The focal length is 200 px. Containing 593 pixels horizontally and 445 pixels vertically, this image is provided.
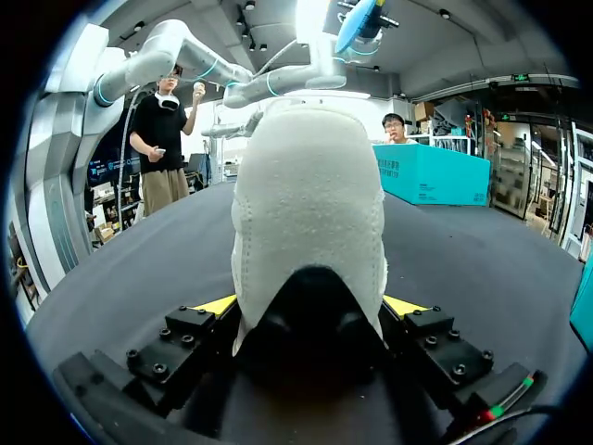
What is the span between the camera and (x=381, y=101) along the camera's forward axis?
4.22 meters

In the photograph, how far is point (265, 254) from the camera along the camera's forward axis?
0.246 feet

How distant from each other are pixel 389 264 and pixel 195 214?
0.38 meters

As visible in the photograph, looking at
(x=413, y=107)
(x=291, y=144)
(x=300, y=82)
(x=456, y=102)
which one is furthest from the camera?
(x=413, y=107)

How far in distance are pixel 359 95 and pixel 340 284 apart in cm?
546.9

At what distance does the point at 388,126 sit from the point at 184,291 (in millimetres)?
1724

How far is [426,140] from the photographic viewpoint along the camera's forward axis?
11.873ft

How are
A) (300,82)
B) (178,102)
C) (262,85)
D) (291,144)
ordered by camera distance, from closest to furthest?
(291,144)
(300,82)
(262,85)
(178,102)

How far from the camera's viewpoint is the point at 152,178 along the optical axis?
3.067ft

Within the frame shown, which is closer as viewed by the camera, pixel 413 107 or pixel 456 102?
pixel 456 102

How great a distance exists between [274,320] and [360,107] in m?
5.41

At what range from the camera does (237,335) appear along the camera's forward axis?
0.09 m

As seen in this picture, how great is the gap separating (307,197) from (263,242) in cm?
2.4

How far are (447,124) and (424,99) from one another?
1824 millimetres

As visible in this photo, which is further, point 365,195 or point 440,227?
point 440,227

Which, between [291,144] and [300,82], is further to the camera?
[300,82]

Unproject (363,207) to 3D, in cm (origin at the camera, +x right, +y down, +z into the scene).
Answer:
(2.1, -0.8, 7.4)

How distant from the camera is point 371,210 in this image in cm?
7.6

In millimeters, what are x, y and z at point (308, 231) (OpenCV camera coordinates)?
(-1, 1, 73)

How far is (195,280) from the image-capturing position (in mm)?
157

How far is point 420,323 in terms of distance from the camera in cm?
6.4

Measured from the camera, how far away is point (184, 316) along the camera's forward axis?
0.06 meters

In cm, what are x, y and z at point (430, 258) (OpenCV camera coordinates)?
(13.3, 3.3, 18.7)
